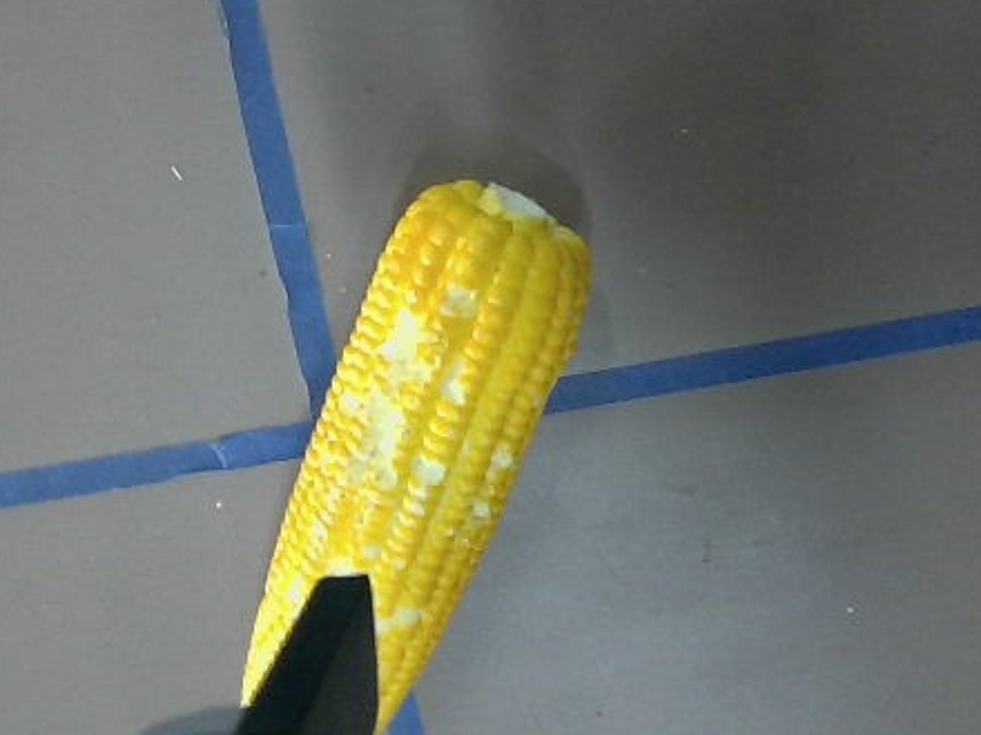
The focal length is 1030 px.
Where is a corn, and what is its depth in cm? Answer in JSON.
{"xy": [458, 350], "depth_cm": 23.1}
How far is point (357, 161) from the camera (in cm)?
27.3
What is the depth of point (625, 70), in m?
0.271
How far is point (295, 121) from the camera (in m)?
0.270
